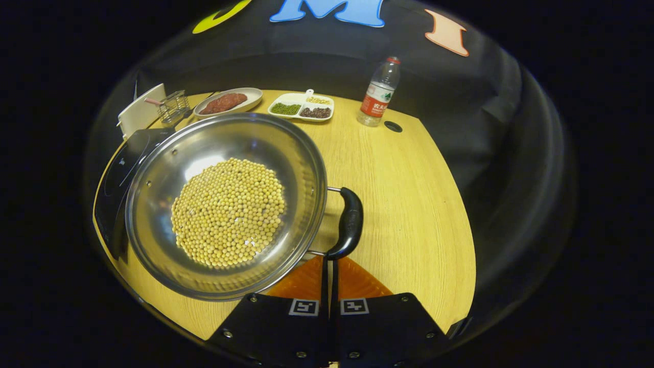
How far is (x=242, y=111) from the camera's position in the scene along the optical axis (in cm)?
32.2

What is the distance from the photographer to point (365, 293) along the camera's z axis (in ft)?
0.253

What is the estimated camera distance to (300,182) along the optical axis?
192mm

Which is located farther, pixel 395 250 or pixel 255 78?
pixel 255 78

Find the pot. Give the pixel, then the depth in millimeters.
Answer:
(225, 204), 184 millimeters

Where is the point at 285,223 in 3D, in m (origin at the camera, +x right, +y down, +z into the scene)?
(-0.049, 0.046, 0.182)

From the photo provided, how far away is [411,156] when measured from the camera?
1.105 ft

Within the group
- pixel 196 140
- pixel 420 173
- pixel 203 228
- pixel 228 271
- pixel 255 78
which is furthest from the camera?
pixel 255 78

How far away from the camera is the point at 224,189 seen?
0.196 m

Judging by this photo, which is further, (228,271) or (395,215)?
(395,215)

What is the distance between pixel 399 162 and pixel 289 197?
0.783ft

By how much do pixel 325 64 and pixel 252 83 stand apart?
26.6cm

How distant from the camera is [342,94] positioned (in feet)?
1.518

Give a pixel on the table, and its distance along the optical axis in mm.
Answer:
(409, 204), 249 mm

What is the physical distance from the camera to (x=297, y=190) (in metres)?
0.194

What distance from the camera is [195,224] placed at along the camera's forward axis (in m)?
0.156

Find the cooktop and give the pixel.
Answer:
(115,176)

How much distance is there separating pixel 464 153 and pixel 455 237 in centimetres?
46.8

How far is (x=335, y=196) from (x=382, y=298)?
0.604 feet

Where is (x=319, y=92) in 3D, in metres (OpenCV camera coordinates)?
(-0.029, -0.362, 0.461)
